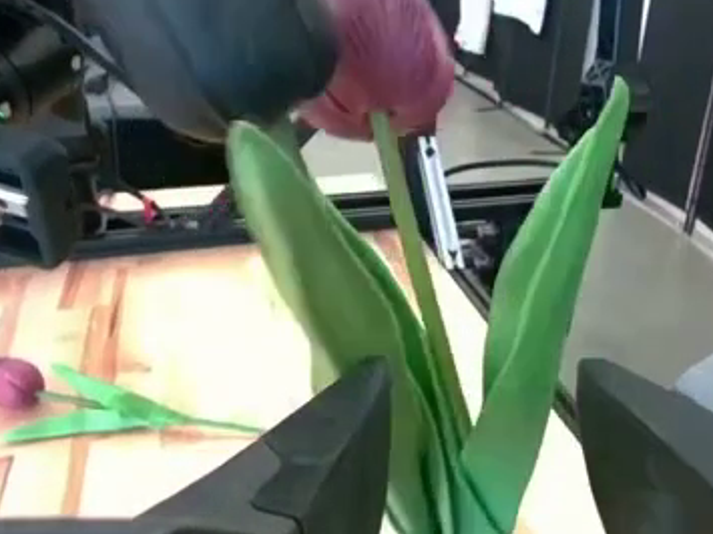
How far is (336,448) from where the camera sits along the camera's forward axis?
0.072 metres

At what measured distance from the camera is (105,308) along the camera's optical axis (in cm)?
60.5

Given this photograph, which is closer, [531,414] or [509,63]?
[531,414]

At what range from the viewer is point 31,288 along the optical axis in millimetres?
633

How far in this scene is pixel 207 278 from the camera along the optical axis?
0.653 meters

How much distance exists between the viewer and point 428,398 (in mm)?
127

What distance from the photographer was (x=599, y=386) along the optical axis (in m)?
0.090

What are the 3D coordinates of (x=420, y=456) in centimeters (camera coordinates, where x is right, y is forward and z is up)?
(1.3, 12.6, -3.7)

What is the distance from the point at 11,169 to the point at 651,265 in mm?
2683

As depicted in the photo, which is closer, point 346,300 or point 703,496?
point 703,496

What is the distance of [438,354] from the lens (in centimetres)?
12.5

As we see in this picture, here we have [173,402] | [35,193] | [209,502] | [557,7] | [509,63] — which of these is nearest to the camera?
[209,502]

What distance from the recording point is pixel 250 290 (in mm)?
630

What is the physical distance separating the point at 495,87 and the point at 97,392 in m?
4.574

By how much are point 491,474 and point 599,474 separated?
3.6 centimetres

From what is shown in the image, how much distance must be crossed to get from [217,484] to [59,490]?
1.324ft

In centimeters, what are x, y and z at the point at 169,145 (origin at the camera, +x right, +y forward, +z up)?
(-25.7, 94.2, 17.0)

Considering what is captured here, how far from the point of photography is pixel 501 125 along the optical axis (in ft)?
13.767

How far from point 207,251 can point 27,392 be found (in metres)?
0.261

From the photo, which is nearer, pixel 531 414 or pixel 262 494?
pixel 262 494

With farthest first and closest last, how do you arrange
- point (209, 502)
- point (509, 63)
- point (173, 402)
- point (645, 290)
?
point (509, 63) → point (645, 290) → point (173, 402) → point (209, 502)

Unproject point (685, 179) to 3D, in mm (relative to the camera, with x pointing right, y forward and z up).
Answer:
(1488, 2787, 395)

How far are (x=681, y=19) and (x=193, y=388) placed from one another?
116.06 inches
